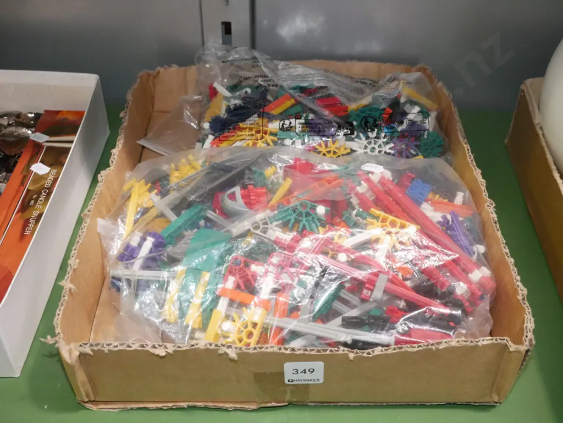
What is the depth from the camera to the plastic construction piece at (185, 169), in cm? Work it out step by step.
Opposite edges: (169, 179), (201, 161)
Real size parallel to the image plane: about 3.1 cm
Size in the image = sqrt((201 - 169)^2 + (179 - 161)^2) = 37 px
Focal length: about 590 px
Distance = focal length * real size / size in the image = 590 * 3.1 / 37 = 49.4 cm
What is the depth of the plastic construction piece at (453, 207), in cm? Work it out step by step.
Opposite edges: (425, 201), (475, 212)
Real size parallel to the image plane: about 3.9 cm
Size in the image = sqrt((475 - 425)^2 + (212 - 201)^2) = 51 px
Distance = focal length * real size / size in the image = 590 * 3.9 / 51 = 45.1 cm
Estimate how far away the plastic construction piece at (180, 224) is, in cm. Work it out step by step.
Opposite edges: (165, 241), (204, 206)
Real size parallel to the image plane: about 3.7 cm
Size in the image = sqrt((204 - 165)^2 + (241 - 206)^2) = 52 px
Distance = focal length * real size / size in the image = 590 * 3.7 / 52 = 42.0 cm
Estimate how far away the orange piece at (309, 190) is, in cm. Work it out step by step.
Opposite edges: (271, 209), (340, 178)
Real size parallel to the image plane: about 5.8 cm
Size in the image = sqrt((340 - 271)^2 + (209 - 178)^2) = 76 px
Distance = focal length * real size / size in the image = 590 * 5.8 / 76 = 45.0 cm
